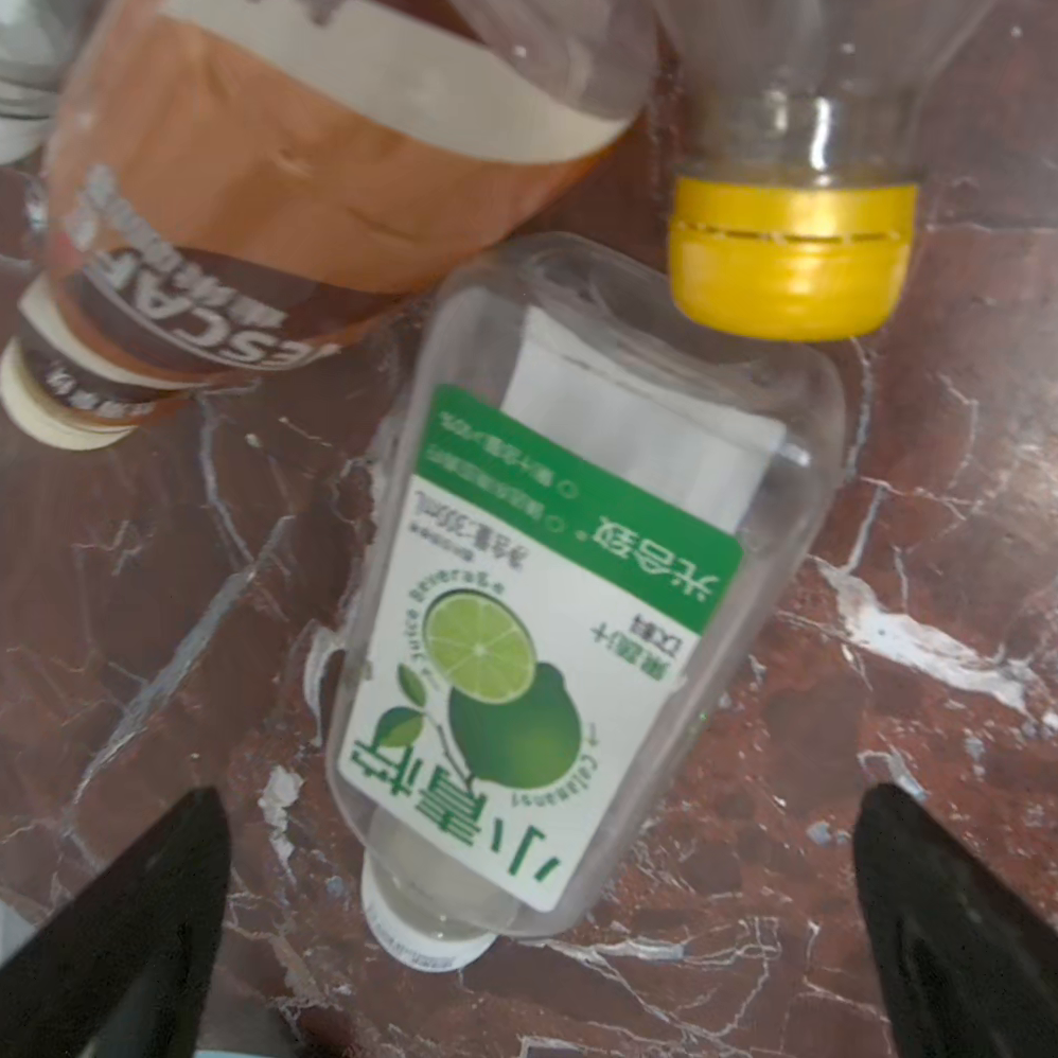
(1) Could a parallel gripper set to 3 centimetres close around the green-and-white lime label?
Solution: no
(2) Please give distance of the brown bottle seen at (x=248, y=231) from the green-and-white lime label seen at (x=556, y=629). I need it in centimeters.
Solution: around 7.2 centimetres
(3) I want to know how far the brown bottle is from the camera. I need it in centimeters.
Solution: around 9.2 centimetres
